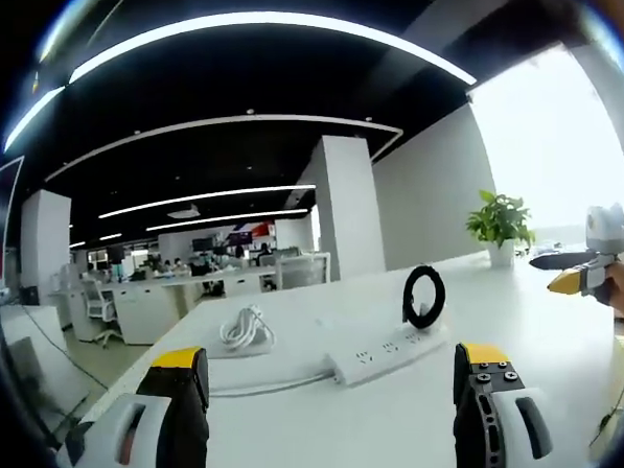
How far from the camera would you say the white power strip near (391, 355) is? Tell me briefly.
Close to 26 centimetres.
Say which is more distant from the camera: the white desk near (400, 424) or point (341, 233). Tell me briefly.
The more distant is point (341, 233).
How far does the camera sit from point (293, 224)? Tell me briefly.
The camera is 541 centimetres from point (293, 224).
